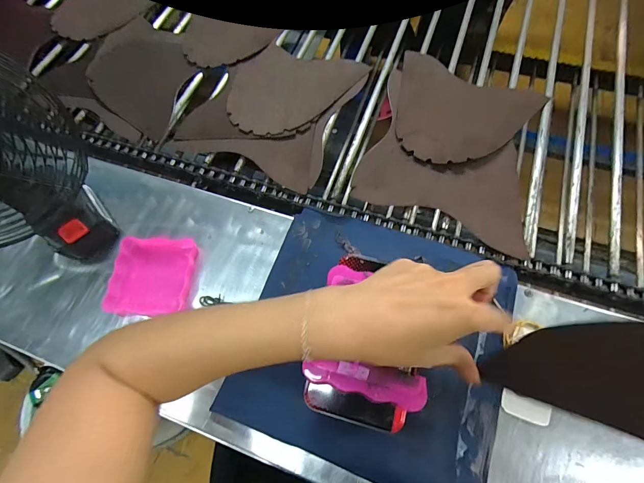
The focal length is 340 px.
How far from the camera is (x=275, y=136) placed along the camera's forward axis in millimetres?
577

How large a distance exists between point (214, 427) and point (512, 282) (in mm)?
414

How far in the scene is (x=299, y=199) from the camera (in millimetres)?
535

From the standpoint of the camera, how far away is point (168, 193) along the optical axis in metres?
0.533

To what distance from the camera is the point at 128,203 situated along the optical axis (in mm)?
527

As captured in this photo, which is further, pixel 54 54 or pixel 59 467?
pixel 54 54

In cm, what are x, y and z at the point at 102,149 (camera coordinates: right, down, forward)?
(-38.4, -16.0, 58.9)

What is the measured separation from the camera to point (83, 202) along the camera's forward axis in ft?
1.473

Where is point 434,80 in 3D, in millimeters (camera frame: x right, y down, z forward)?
(201, -289, 605)

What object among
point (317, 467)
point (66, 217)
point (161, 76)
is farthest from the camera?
point (161, 76)

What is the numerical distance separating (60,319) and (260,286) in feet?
0.907

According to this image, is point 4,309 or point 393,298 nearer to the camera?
point 393,298

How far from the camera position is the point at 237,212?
507 millimetres

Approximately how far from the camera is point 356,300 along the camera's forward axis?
0.748ft

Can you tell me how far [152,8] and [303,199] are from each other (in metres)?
0.677

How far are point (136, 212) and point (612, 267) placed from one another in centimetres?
69.2

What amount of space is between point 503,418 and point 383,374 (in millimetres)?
199

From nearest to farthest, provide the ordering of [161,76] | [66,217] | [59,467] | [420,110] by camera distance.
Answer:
[59,467]
[66,217]
[420,110]
[161,76]

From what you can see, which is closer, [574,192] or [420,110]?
[574,192]

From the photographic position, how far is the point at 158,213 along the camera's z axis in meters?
0.519

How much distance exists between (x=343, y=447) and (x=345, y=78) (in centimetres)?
58.7

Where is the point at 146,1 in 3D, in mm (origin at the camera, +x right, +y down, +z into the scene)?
(-418, -569, 801)

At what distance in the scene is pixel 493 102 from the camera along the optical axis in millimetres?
574
